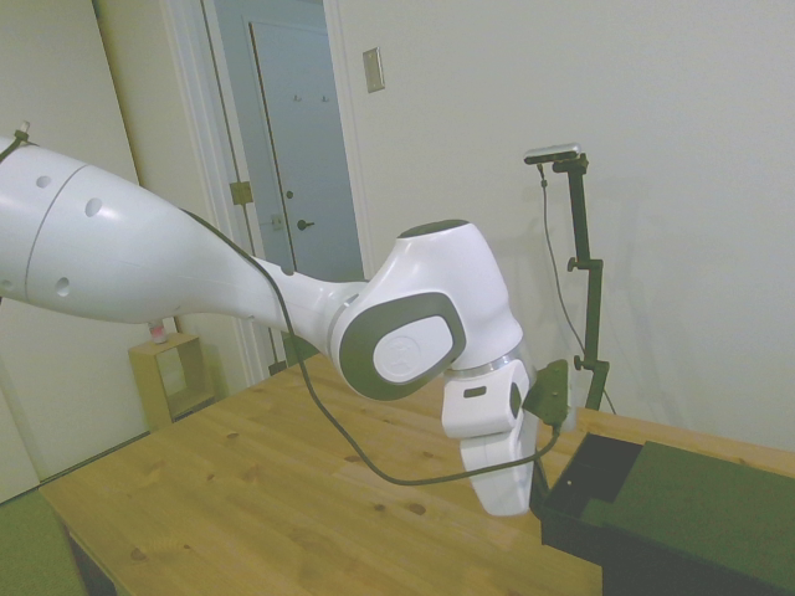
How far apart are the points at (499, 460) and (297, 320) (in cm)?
23.5
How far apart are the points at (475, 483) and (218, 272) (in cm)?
29.1
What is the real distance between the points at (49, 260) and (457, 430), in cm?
32.7
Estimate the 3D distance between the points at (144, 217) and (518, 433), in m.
0.367
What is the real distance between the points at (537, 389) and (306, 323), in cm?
27.9
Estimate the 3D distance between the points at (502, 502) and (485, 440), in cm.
5.5
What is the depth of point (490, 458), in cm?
41.5
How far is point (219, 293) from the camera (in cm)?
44.4
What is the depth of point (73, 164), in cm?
33.9
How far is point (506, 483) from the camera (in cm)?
41.3
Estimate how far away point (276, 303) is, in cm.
48.2
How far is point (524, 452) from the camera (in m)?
0.463
